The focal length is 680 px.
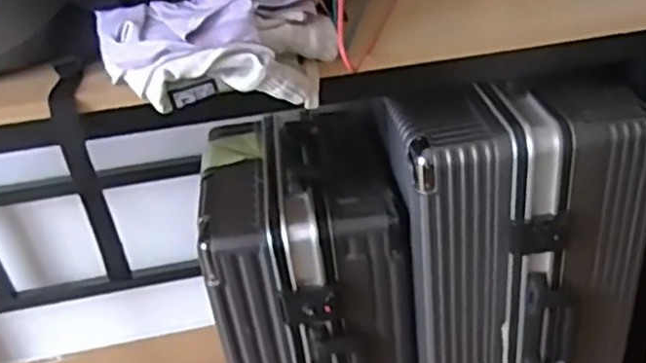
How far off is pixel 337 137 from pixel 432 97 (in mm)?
160

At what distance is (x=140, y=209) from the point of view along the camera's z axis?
4.105ft

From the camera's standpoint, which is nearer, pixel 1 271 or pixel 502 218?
pixel 502 218

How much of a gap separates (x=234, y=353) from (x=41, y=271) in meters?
0.491

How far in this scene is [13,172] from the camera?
3.772 feet

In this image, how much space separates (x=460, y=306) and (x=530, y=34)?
1.119 ft

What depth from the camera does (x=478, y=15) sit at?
2.817ft

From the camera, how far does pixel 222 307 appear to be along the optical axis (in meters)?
0.852

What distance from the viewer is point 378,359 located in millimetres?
915

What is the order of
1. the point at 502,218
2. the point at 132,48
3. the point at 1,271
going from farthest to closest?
the point at 1,271 > the point at 502,218 > the point at 132,48

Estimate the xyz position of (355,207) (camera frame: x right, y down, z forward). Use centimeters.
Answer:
(4.2, 3.5, 84.8)

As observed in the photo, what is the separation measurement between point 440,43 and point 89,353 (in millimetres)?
930

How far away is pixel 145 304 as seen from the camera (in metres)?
1.328

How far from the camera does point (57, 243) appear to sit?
3.970 feet

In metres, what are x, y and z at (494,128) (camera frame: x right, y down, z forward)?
(0.196, -0.058, 0.773)

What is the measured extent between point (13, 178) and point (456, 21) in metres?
0.736

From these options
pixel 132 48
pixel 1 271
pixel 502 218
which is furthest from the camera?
pixel 1 271

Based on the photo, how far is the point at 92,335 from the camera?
1.314 metres

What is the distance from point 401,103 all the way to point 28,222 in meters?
0.643

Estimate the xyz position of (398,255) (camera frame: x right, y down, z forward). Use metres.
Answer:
(0.096, 0.094, 0.852)

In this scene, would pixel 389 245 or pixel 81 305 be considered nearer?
pixel 389 245

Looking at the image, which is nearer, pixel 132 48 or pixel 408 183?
pixel 132 48

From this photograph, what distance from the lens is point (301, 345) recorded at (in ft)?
2.880
